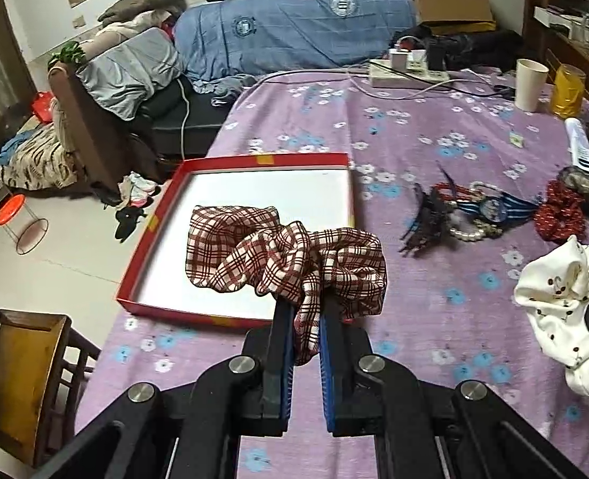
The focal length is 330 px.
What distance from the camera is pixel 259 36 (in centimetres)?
155.3

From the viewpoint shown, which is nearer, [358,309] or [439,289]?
[358,309]

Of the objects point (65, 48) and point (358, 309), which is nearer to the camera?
point (358, 309)

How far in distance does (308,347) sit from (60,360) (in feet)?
2.801

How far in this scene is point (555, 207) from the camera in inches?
13.32

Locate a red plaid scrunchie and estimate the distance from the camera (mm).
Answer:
(283,256), 112 mm

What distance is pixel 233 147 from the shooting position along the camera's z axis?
1.850 feet

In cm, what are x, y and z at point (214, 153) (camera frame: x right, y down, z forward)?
(-14.3, -15.1, 55.8)

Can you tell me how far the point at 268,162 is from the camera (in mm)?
484

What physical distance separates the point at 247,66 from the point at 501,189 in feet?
5.380

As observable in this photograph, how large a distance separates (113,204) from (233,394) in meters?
2.046

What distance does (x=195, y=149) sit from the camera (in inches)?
60.62

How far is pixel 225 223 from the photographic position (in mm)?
114

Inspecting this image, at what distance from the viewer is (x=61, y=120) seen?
4.617 feet

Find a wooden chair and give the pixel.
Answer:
(26, 370)

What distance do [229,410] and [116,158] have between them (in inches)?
78.30

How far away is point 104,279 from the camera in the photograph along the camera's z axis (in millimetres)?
1421

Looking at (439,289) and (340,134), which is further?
(340,134)

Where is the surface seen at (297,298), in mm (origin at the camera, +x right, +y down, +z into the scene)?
(1, 20, 107)
